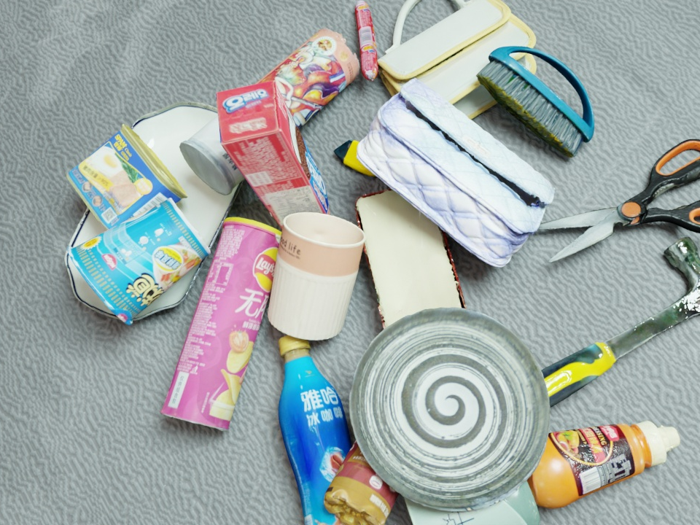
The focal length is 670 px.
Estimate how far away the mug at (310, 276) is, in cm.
68.5
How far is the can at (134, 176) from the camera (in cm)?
72.6
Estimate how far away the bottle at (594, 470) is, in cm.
62.2
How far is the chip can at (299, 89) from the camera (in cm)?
73.9
